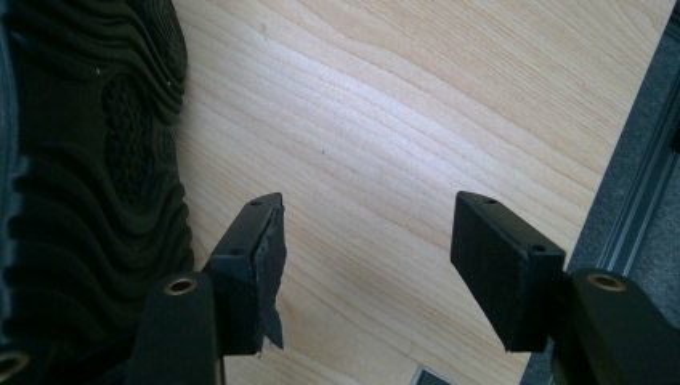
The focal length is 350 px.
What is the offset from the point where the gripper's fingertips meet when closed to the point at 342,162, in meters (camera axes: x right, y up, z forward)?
(-0.007, 0.020, 0.046)

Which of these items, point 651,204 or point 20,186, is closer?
point 20,186

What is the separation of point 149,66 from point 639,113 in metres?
1.230

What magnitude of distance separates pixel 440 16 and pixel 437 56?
2.4 centimetres

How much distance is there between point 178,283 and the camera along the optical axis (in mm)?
68

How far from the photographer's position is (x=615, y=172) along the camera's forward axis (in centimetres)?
90.5

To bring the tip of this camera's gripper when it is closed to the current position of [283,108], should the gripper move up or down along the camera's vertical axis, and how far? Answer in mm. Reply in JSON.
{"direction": "up", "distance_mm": 45}

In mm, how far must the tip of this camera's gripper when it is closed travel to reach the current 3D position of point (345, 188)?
46

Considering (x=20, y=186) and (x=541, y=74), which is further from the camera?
(x=541, y=74)

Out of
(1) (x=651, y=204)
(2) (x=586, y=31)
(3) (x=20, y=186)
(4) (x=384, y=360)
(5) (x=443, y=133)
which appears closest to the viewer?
(3) (x=20, y=186)

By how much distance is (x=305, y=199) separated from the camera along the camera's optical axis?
153 millimetres

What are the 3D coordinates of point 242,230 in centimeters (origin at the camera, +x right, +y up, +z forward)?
(-2.2, -0.9, 8.0)

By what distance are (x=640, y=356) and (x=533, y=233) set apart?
3.1 centimetres

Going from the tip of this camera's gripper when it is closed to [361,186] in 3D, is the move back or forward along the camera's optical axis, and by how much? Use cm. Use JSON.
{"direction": "forward", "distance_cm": 4.5}

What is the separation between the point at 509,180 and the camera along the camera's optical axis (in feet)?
0.549

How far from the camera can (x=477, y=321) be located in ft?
0.501

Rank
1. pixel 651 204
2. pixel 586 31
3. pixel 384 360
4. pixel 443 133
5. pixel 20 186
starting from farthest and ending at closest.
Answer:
1. pixel 651 204
2. pixel 586 31
3. pixel 443 133
4. pixel 384 360
5. pixel 20 186

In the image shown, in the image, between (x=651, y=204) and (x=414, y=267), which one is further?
(x=651, y=204)

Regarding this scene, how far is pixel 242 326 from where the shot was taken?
71 mm

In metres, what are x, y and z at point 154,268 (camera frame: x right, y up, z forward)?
(-0.059, -0.024, 0.111)

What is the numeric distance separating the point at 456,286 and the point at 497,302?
3.08 inches

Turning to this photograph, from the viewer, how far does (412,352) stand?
0.482 feet

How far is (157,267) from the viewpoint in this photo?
0.369ft

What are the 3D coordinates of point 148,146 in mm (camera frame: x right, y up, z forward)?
(-64, 15, 116)

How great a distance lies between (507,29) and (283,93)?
12.4 centimetres

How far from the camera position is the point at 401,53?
0.568ft

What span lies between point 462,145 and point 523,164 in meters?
0.032
